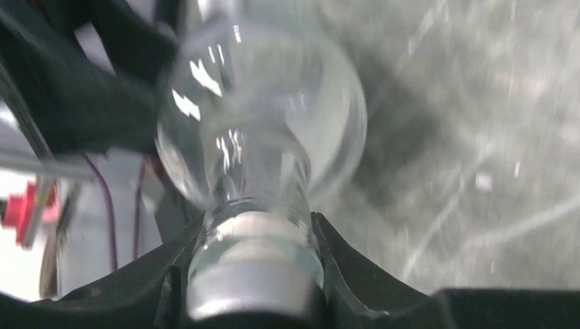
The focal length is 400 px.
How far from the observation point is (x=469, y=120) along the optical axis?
193 mm

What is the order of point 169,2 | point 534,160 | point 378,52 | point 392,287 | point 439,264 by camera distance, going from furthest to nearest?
point 169,2 > point 378,52 > point 439,264 > point 534,160 > point 392,287

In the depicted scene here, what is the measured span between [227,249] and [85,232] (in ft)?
2.48

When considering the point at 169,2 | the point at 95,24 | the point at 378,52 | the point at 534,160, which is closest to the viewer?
the point at 534,160

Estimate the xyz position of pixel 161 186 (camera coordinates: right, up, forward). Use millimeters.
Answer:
(-156, -27, 478)

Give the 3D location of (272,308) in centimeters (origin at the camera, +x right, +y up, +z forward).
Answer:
(-0.4, -2.8, 7.7)

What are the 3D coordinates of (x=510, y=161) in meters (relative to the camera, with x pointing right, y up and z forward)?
(0.095, 0.001, 0.174)

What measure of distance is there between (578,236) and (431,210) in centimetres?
6.2

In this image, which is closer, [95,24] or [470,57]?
[470,57]

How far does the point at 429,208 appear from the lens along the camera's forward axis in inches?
7.86

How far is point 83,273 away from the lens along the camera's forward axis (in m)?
0.69

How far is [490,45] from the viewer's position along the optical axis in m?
0.19

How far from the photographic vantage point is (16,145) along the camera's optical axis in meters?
0.55

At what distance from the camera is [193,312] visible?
0.255ft

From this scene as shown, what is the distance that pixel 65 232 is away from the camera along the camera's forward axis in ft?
2.87

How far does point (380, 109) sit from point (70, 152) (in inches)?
7.12

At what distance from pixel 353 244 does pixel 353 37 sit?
135 millimetres

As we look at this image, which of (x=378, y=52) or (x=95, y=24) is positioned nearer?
(x=378, y=52)

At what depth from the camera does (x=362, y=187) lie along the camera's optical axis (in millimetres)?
236

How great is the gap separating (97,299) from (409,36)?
215 millimetres

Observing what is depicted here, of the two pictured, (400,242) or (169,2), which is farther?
(169,2)

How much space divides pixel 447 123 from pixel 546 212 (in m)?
0.06

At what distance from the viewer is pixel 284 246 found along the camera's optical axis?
0.301 feet
